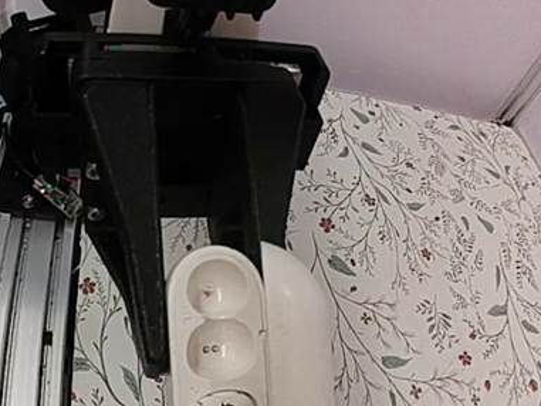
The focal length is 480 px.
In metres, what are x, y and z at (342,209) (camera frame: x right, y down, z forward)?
(0.080, 0.007, 0.532)

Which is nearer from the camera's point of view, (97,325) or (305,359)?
(305,359)

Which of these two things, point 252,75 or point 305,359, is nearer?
point 305,359

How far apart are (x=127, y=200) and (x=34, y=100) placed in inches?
2.29

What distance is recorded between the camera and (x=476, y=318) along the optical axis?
501 millimetres

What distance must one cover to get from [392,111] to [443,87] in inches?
6.61

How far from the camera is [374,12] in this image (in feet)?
2.12

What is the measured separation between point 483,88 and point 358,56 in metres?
0.27

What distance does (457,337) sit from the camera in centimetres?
47.8

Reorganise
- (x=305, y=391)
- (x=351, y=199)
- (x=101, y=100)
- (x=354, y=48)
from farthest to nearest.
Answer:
(x=354, y=48) > (x=351, y=199) > (x=101, y=100) > (x=305, y=391)

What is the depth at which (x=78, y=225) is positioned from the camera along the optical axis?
1.350 ft

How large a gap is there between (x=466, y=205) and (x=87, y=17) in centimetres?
53.4

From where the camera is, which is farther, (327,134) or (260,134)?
(327,134)

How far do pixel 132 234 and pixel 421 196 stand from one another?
0.53 meters

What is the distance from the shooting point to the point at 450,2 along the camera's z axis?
25.54 inches

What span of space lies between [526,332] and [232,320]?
1.737 ft

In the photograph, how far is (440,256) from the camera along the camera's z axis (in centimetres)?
54.1

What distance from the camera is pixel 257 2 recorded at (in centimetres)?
11.6

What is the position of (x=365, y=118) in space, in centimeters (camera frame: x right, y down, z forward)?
(13.2, -11.4, 65.4)

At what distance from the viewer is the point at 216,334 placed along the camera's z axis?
10.7cm

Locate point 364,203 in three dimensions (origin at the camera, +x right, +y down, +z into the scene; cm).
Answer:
(10.7, 0.1, 54.9)

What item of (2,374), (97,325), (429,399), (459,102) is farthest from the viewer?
(459,102)

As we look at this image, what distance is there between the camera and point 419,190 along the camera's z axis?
0.60 m
